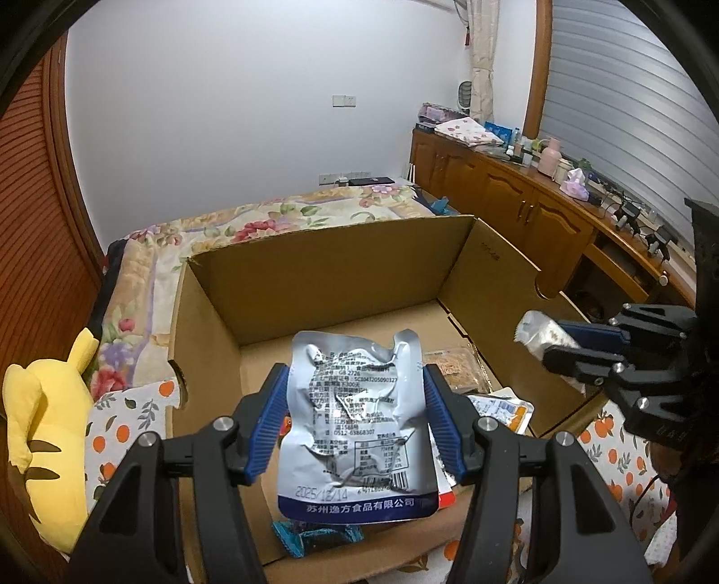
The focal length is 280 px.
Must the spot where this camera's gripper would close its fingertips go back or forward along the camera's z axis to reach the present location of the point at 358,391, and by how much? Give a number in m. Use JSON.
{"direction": "back", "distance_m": 0.028}

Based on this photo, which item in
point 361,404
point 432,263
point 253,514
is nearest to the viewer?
point 361,404

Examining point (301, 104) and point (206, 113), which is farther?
point (301, 104)

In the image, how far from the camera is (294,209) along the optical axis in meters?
1.125

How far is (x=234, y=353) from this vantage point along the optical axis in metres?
0.257

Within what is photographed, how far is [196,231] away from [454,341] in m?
1.061

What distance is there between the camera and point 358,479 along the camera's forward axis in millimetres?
88

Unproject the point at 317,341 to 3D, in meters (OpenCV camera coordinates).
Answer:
(-0.018, 0.019, 0.119)

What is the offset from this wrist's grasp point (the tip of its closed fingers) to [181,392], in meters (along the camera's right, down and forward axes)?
(-0.102, 0.020, 0.000)

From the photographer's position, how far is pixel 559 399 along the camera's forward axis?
0.652 feet

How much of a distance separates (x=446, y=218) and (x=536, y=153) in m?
1.635

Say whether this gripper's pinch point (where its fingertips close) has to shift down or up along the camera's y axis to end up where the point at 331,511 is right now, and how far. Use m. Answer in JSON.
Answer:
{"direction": "down", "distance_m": 0.046}

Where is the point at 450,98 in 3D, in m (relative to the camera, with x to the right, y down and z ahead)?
(0.765, -1.644, 1.739)

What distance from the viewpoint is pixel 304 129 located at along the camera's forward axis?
5.220 ft

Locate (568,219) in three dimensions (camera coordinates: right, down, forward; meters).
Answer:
(0.991, -0.375, 0.983)

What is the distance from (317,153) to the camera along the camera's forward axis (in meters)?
1.754

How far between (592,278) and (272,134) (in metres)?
2.170

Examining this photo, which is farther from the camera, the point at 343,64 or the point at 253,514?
the point at 343,64

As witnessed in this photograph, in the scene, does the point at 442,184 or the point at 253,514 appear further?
the point at 442,184

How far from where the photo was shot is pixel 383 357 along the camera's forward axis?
4.42 inches

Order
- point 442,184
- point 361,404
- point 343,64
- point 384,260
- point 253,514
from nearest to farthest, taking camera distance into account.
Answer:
point 361,404 → point 253,514 → point 384,260 → point 343,64 → point 442,184

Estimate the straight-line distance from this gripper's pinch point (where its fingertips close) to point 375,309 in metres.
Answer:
0.199

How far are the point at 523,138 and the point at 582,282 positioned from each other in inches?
38.96

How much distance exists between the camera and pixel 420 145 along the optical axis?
1857 millimetres

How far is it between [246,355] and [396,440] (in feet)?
0.745

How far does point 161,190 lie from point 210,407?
1920 mm

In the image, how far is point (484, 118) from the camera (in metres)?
1.493
